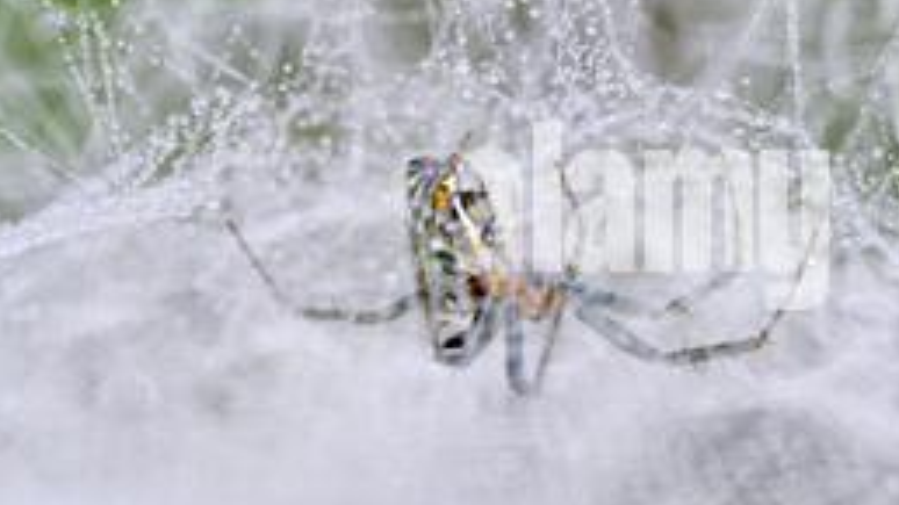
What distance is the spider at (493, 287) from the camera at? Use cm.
11.3 cm
